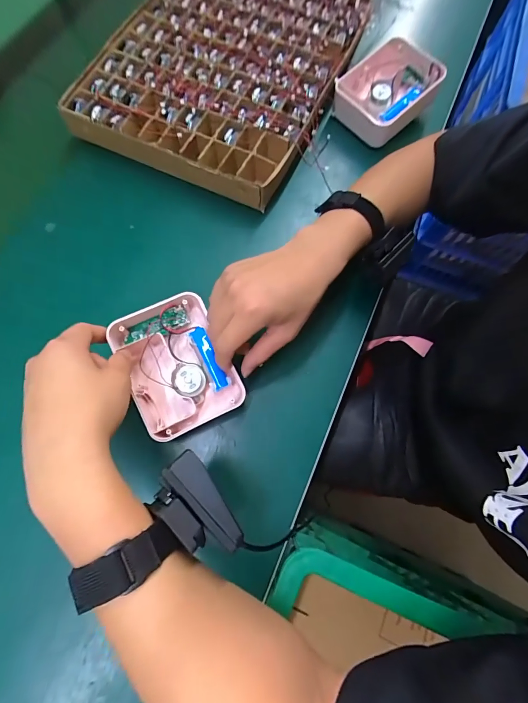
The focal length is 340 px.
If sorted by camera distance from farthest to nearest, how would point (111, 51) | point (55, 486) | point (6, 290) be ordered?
1. point (111, 51)
2. point (6, 290)
3. point (55, 486)

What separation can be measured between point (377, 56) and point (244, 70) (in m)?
0.188

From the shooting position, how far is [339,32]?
1.649 feet

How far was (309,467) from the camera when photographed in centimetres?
35.9

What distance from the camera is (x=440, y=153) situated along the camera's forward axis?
360mm

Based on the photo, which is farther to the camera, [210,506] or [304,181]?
[304,181]

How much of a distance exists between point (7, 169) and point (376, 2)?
603 millimetres

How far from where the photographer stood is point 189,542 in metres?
0.209

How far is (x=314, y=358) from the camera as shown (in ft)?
1.302

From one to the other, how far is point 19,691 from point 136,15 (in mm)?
791

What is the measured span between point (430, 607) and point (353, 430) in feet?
0.933

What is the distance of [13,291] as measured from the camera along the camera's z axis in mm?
405

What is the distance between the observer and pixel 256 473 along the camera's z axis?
1.161ft

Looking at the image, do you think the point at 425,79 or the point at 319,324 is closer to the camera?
the point at 319,324

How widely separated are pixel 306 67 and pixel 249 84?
87 mm

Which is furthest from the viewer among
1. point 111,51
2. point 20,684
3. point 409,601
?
point 111,51

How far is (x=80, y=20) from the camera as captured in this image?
2.477 feet

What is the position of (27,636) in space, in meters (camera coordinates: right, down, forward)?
(-0.212, 0.256, 0.303)

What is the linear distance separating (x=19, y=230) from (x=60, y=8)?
0.594m

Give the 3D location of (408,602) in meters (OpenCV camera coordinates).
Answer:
(0.110, 0.191, 0.257)

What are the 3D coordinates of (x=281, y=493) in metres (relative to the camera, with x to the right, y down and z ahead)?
(0.018, 0.146, 0.347)

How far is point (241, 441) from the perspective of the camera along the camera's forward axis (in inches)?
14.25

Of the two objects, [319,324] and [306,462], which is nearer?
[306,462]
